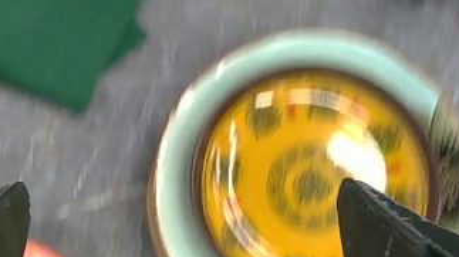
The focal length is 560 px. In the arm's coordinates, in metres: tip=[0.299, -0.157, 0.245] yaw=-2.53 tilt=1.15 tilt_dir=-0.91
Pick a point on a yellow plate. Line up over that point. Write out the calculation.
Yellow plate: pixel (301, 131)
Going straight down, the gripper lands at: (218, 244)
Offset right in the picture ≈ 0.054 m
Offset up in the picture ≈ 0.072 m
Picture right, in the arm's axes = (cos(yaw), sin(yaw)) = (cos(-2.53), sin(-2.53)) = (-0.819, -0.574)
Picture up, in the arm's axes = (-sin(yaw), cos(yaw)) = (0.574, -0.819)
Move = offset right * picture right + offset up * picture up = 0.054 * (-0.819, -0.574) + 0.072 * (0.574, -0.819) = (-0.003, -0.090) m
New position = tip + move = (0.299, -0.157) + (-0.003, -0.090) = (0.296, -0.247) m
Length of the move = sqrt((-0.003)^2 + (-0.090)^2) = 0.090 m
Lined up to begin with (within 0.02 m)? 0.090 >= 0.02, so no
